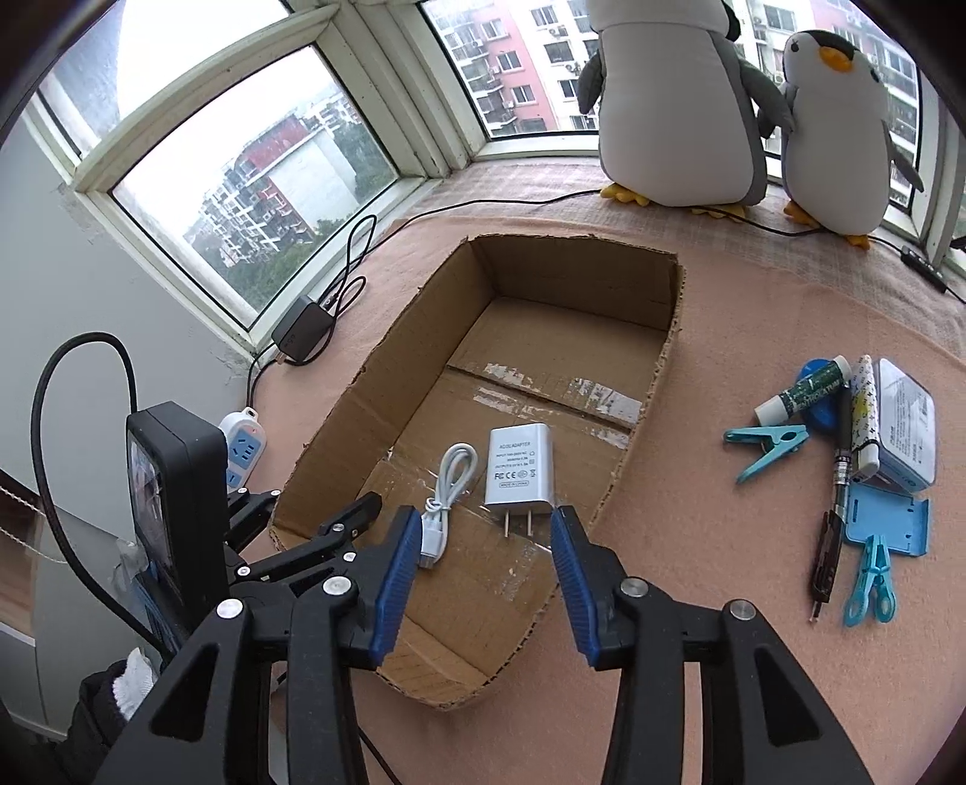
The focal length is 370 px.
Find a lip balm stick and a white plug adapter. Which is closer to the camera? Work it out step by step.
Lip balm stick: at (803, 390), depth ≈ 15.4 cm
White plug adapter: at (520, 465), depth ≈ 20.0 cm
Depths: 15.4 < 20.0
Closer: lip balm stick
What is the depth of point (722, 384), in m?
0.202
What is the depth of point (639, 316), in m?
0.234
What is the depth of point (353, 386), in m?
0.233
